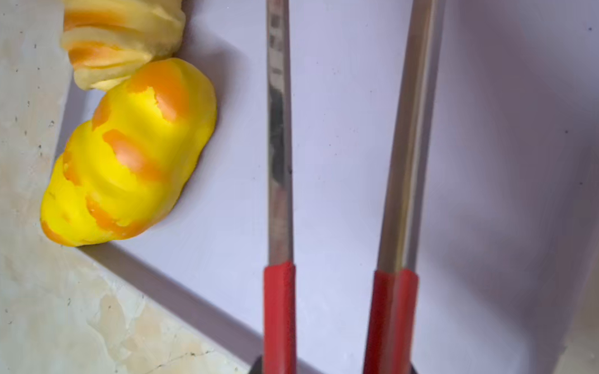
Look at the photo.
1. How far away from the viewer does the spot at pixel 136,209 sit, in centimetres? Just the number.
18.2
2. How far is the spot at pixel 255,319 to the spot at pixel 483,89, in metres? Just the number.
0.136
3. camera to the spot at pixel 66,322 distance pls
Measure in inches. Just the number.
10.0
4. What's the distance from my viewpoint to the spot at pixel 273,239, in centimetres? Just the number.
7.2
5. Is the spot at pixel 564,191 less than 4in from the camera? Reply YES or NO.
NO.
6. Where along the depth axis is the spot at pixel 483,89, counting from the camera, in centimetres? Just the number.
13.2
